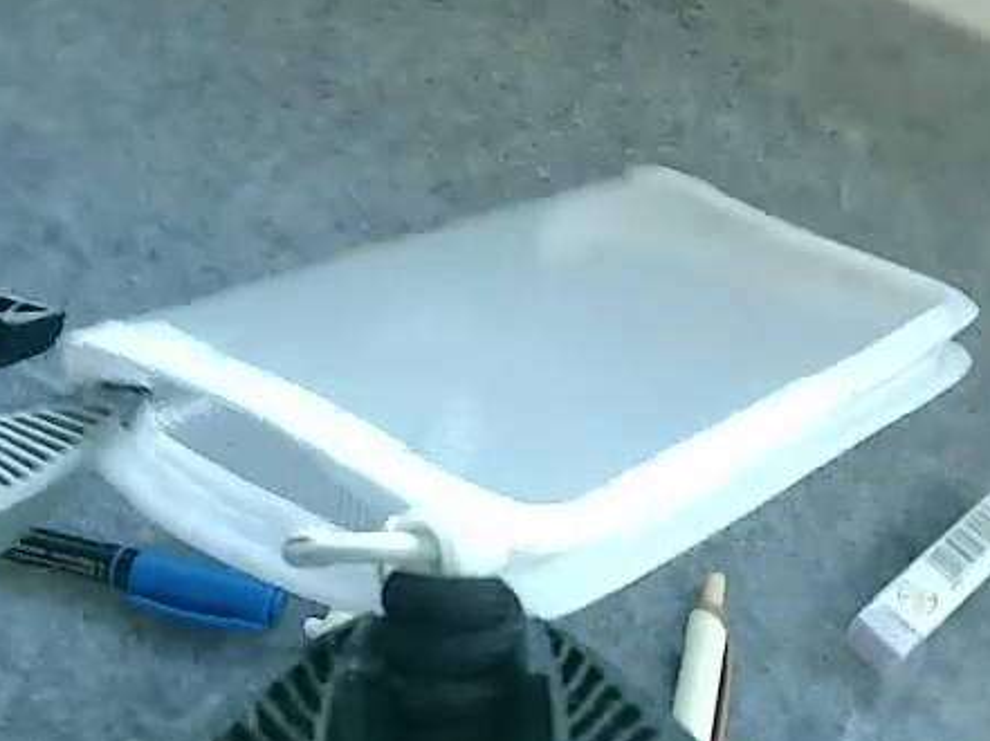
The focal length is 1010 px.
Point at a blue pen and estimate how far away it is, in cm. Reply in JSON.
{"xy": [185, 584], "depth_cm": 26.1}
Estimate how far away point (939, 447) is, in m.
0.308
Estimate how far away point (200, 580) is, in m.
0.262
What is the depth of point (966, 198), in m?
0.365
